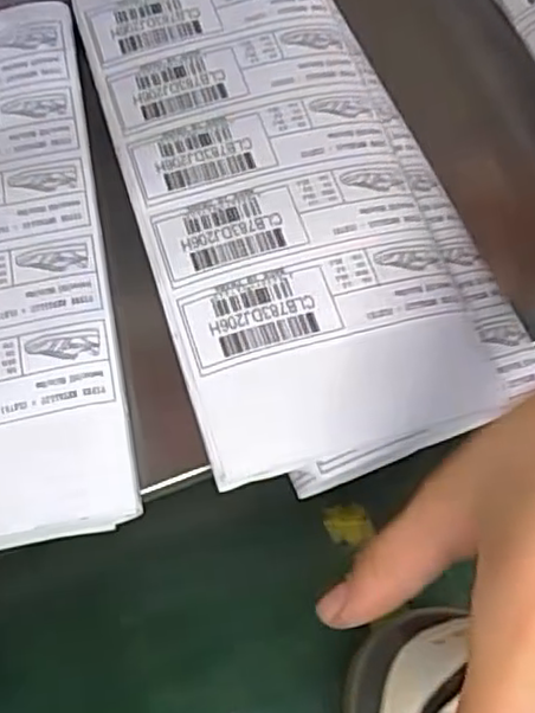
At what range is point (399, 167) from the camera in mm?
349

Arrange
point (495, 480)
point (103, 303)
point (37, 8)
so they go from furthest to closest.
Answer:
point (37, 8)
point (103, 303)
point (495, 480)

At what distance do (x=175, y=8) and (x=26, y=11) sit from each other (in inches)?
2.88

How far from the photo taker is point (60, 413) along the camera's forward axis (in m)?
0.30

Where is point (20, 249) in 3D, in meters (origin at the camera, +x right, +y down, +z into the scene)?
(-0.104, -0.045, 0.326)

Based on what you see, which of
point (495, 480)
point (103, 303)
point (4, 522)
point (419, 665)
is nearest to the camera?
point (495, 480)

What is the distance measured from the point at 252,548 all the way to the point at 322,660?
54 mm

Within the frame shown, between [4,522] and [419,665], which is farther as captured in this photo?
[4,522]

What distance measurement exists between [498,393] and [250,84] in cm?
17.2

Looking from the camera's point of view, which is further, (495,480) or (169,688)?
(169,688)

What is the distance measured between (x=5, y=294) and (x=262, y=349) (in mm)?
110

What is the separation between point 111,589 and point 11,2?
0.907 feet

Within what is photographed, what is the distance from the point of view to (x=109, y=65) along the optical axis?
1.174 ft

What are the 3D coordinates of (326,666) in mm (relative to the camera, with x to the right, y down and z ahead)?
(24, 126, 320)

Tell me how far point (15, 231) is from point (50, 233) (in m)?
0.01

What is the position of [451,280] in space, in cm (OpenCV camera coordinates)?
(7.7, -3.2, 33.4)

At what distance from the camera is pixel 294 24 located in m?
0.37

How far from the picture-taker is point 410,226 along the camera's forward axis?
338mm

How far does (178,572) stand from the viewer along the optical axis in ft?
1.12

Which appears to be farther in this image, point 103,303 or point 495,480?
point 103,303

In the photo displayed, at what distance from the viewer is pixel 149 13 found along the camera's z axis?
36.8 cm

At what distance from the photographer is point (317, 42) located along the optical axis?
0.37 meters

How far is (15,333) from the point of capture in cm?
31.2
